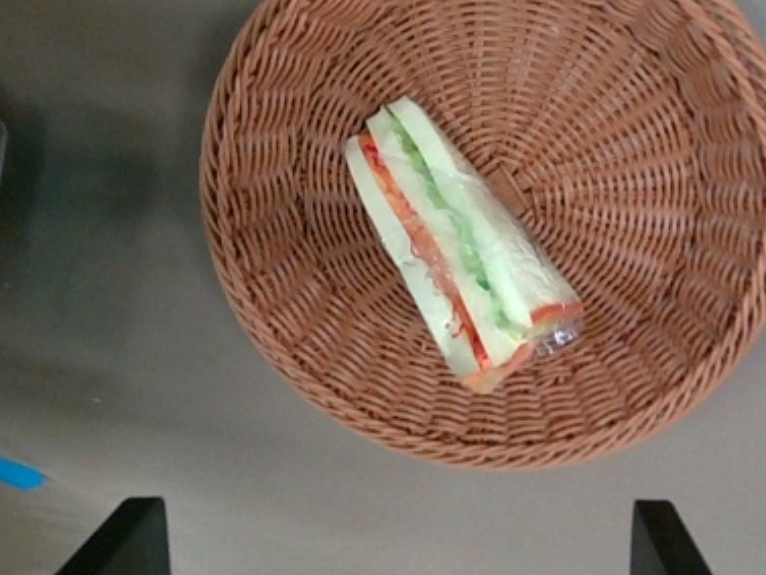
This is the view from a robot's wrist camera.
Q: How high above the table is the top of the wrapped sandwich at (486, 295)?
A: ~12.9 cm.
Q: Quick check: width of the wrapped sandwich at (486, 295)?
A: ~5.9 cm.
